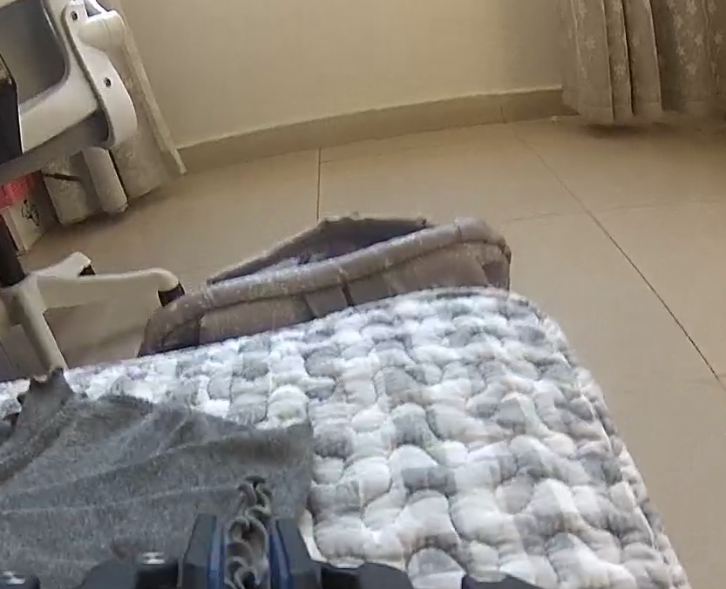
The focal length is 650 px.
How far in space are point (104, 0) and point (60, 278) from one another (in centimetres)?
95.2

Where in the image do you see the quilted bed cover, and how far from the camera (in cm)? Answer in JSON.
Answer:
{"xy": [452, 424], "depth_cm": 24.7}

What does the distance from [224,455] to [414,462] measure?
0.231ft

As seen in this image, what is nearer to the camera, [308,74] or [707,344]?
[707,344]

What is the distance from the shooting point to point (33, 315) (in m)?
1.054

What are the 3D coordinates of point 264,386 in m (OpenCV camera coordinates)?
(-0.044, 0.041, 0.286)

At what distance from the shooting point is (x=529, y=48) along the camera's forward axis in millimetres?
1916

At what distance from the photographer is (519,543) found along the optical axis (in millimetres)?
195

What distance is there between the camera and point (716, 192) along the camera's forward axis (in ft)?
4.558

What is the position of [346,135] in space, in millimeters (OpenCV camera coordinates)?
(-41, -503, 2015)

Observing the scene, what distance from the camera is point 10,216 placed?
1681mm

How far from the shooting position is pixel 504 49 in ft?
6.293

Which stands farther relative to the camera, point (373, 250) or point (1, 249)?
point (1, 249)

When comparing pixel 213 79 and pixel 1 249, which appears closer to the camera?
pixel 1 249

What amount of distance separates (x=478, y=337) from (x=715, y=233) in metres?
1.160

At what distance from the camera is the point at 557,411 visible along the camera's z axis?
0.255 meters

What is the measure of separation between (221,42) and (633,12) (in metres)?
1.229

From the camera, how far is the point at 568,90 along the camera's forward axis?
185.9 cm
